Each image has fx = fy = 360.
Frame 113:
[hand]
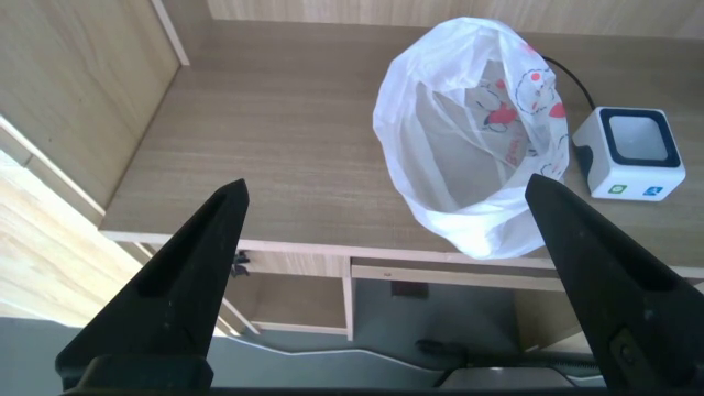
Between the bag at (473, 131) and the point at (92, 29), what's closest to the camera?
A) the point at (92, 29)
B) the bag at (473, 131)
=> A)
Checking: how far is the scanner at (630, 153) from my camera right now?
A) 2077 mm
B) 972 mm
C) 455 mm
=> C)
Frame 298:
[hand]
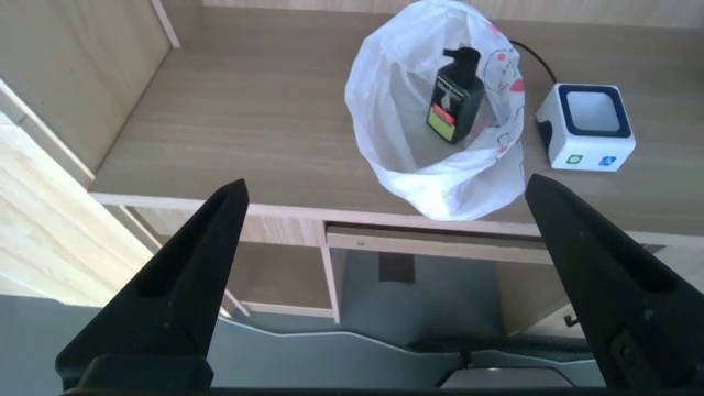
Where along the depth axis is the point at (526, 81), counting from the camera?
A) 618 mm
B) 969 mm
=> A)
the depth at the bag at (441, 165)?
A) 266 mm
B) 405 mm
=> B)
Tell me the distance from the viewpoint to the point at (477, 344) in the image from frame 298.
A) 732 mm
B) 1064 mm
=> B)
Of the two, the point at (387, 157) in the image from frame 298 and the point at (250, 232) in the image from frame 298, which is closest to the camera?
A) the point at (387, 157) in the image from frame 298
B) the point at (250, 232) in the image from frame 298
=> A)
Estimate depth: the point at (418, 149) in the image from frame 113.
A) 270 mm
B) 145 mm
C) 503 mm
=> C)
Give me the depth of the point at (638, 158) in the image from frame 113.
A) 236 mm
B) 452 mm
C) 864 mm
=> B)
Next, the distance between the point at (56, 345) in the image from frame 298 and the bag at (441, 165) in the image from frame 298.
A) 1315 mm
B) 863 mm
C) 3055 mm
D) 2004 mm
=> A)
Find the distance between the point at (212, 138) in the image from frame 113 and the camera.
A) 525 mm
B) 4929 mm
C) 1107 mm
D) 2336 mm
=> A)
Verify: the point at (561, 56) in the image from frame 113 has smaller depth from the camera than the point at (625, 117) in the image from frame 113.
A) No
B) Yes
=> A)
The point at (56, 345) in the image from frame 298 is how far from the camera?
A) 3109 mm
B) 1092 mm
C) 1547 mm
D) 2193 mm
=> B)
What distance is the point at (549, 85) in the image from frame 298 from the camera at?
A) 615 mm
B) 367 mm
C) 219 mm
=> A)
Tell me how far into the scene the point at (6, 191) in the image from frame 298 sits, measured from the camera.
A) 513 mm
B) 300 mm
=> A)
